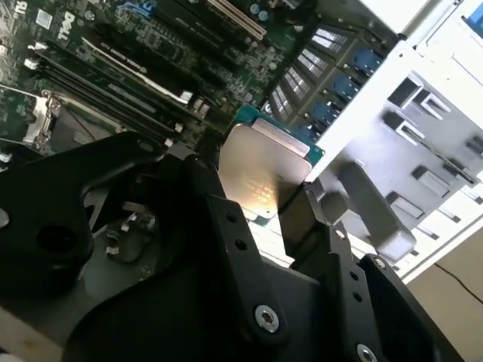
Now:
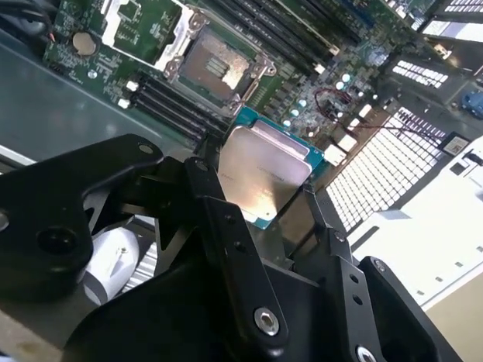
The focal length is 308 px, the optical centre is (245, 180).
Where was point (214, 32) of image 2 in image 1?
[73, 112]
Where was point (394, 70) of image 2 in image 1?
hidden
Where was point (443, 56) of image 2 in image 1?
hidden
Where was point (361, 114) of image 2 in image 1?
hidden
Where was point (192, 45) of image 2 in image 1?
[55, 123]
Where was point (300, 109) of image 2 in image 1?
hidden
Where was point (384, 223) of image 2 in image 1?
hidden
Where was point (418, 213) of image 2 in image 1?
hidden
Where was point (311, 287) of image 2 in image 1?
on the gripper
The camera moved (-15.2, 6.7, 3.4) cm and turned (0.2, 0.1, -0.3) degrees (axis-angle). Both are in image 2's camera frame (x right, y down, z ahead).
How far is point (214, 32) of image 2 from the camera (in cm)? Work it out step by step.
Match in image 1: (73, 112)
Lens distortion: small
With the camera's turn undone = (73, 112) rotated by (-0.2, -0.1, 0.3) degrees = (73, 112)
Disparity in x = 73 − 214 = -141 px
Pixels from centre = 73 − 245 = -172 px
Depth = (focal length × move right − pixels from centre × move ahead) / disparity = (308 × (-15.2) − (-172) × 3.4) / (-141) = (-4681.6 − (-584.8)) / (-141) = -4096.8 / (-141) = 29.1 cm
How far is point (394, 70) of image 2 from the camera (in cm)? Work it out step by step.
Match in image 1: hidden, so can't triangulate
Depth by eye ≈ 29.6 cm
